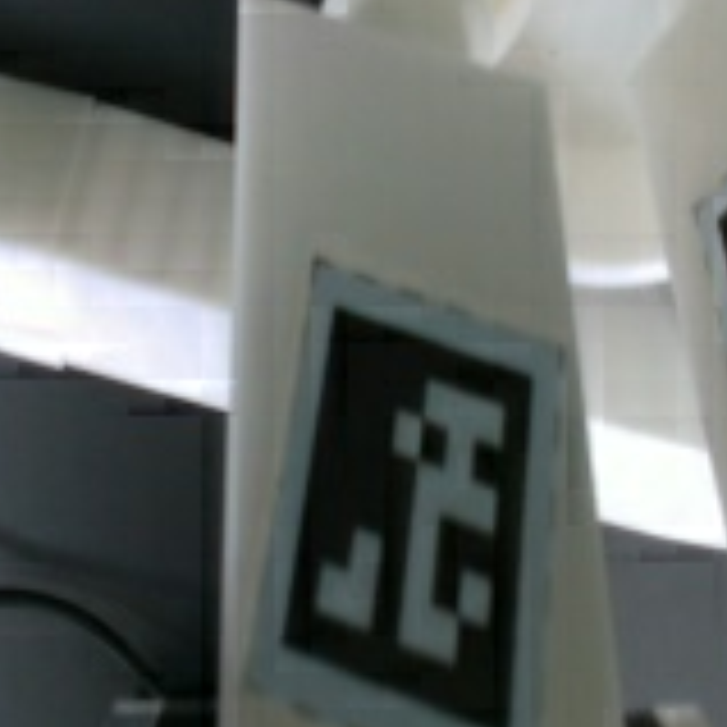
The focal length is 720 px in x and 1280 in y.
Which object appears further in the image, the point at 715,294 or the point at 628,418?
the point at 628,418

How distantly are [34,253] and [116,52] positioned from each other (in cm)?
3.3

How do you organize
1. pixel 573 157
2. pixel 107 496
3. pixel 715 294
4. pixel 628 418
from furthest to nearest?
pixel 107 496 > pixel 628 418 > pixel 573 157 > pixel 715 294

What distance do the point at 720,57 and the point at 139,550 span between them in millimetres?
211

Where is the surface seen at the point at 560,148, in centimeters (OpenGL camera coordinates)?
(3.8, 2.3, -13.9)

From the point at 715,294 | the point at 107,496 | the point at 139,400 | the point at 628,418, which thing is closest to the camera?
the point at 715,294

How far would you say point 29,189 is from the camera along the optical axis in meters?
0.16

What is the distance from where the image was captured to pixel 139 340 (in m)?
0.16

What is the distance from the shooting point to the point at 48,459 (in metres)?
0.24

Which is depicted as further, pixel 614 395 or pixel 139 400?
pixel 139 400

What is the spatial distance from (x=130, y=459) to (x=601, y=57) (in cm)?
16.1

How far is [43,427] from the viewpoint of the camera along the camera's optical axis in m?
0.23

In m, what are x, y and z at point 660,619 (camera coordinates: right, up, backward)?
(0.100, -0.049, -0.245)

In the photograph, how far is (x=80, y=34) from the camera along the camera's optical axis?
0.16 m

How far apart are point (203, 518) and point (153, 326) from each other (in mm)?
95

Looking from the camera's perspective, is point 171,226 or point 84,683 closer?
point 171,226

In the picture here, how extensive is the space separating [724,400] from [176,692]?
9.92 inches

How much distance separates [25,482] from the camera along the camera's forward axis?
0.25m

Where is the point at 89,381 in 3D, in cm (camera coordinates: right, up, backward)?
(-8.4, -0.3, -21.9)

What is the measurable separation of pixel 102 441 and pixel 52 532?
0.144ft

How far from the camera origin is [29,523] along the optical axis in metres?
0.26

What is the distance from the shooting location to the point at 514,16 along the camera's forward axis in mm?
133

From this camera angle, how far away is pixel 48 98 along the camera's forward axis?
0.553 ft
